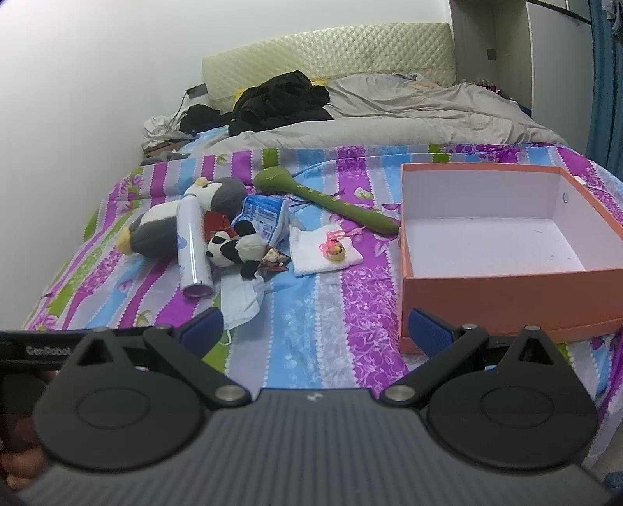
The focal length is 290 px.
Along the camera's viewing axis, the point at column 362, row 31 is 158.6 centimeters out.
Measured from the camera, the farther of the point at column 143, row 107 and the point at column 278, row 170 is the point at column 143, row 107.
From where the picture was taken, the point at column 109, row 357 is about 7.0 centimeters away.
